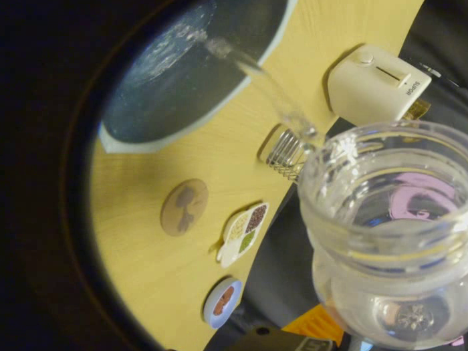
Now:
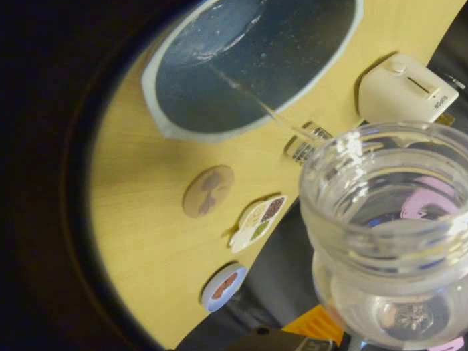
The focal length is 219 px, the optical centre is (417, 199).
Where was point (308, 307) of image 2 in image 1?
[307, 308]
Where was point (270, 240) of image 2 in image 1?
[260, 250]
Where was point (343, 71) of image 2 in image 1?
[309, 67]
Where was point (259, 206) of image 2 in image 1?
[240, 217]
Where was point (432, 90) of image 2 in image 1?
[402, 77]
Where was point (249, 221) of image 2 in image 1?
[233, 233]
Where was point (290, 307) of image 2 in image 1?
[293, 314]
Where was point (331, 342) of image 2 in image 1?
on the gripper
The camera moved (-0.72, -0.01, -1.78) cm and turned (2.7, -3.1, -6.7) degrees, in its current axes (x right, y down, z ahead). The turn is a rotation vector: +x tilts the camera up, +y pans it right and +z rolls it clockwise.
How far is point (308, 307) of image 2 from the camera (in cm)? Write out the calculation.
In image 1: (307, 308)
Lens distortion: too large to triangulate
Depth by eye ≈ 70.5 cm
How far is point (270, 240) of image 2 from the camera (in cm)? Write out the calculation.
In image 1: (260, 250)
Lens distortion: too large to triangulate
Depth by eye ≈ 67.4 cm
